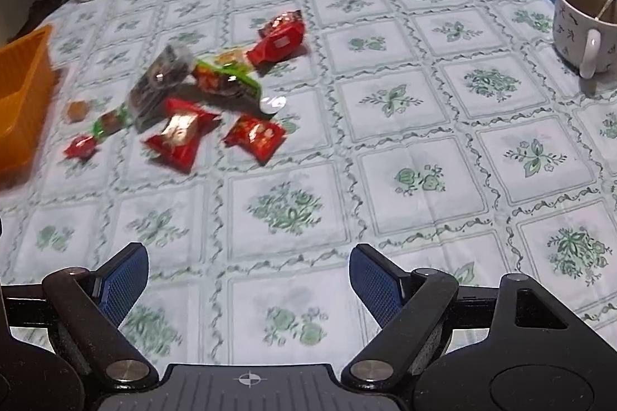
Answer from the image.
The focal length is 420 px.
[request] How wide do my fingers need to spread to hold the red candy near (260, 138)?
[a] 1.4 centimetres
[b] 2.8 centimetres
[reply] b
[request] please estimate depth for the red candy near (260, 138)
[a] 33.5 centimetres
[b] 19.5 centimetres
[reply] a
